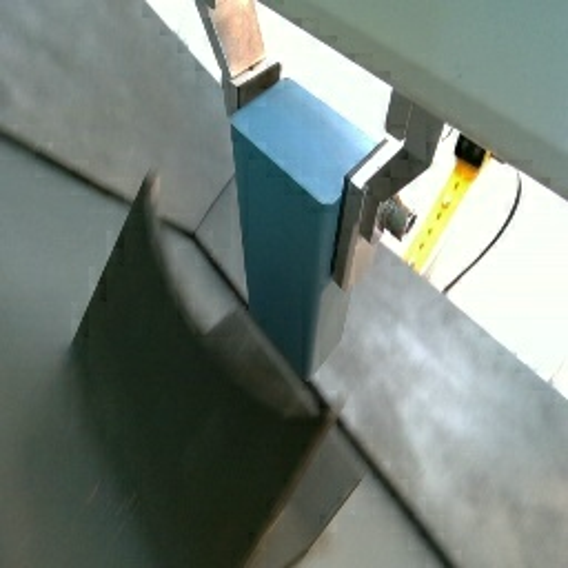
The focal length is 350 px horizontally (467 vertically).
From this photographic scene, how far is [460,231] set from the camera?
1.694 ft

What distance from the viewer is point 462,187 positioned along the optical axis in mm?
480

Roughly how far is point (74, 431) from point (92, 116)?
299 millimetres

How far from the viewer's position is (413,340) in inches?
14.80

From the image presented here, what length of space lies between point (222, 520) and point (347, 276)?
2.93 inches

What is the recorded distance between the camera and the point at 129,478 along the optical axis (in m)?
0.14

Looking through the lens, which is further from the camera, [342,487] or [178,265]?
[178,265]

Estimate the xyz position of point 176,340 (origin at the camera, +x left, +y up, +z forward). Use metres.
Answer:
(0.039, -0.016, 0.134)

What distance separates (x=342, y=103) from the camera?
685 millimetres

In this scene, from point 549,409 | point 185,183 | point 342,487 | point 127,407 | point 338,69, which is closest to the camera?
point 127,407

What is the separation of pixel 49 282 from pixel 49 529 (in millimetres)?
121

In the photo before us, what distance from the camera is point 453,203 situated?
48.5 centimetres

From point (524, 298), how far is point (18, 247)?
0.55 meters

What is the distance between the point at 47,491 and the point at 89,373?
0.05m

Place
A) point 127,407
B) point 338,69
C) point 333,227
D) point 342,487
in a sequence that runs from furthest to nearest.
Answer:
1. point 338,69
2. point 342,487
3. point 127,407
4. point 333,227

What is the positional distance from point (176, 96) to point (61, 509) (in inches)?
16.55

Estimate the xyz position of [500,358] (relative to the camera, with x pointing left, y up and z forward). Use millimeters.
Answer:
(-237, -57, 366)

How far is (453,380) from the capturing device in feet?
1.15

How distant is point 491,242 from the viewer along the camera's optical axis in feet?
1.56

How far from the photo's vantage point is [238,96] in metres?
0.13

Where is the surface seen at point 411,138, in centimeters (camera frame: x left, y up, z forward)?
(-3.6, 3.0, 9.4)

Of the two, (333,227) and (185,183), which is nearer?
(333,227)

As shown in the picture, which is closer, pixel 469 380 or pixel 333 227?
pixel 333 227
